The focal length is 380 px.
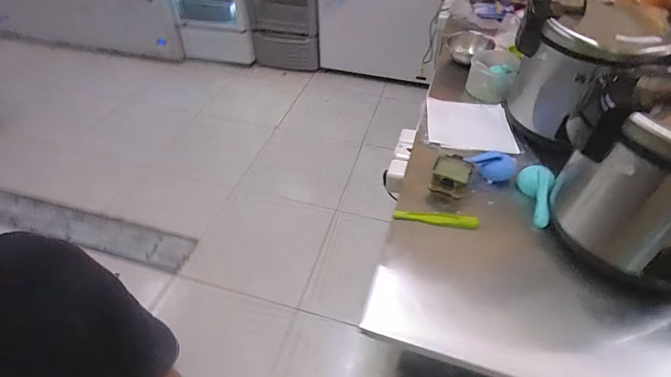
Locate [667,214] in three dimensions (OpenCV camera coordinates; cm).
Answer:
(68.6, 5.4, 78.7)

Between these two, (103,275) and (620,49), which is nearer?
(103,275)

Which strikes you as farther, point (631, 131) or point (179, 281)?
point (179, 281)

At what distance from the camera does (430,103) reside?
1401 mm

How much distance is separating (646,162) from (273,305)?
1.503 m

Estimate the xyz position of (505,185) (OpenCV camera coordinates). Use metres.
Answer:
(0.508, -0.010, 1.136)

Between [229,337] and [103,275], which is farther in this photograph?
[229,337]

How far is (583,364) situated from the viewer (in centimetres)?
91.8

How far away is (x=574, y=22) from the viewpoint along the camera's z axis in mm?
1147

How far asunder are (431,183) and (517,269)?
12.50 inches

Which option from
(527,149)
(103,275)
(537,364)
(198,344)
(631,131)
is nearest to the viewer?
(103,275)

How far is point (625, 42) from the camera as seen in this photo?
1020 millimetres

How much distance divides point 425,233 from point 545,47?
0.708m

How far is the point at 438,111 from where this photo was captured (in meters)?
1.373

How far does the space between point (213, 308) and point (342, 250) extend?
0.705 metres

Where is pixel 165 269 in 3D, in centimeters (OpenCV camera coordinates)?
(-91.3, 43.6, 204.1)

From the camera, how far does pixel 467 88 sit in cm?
154.2

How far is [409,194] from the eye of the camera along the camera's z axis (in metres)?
1.177

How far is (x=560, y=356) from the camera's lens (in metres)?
0.941

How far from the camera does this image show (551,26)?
1088mm

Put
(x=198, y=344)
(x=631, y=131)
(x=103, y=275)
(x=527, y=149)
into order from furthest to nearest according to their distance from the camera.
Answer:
(x=198, y=344) → (x=527, y=149) → (x=631, y=131) → (x=103, y=275)

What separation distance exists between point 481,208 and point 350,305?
904mm

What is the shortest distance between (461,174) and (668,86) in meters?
0.464
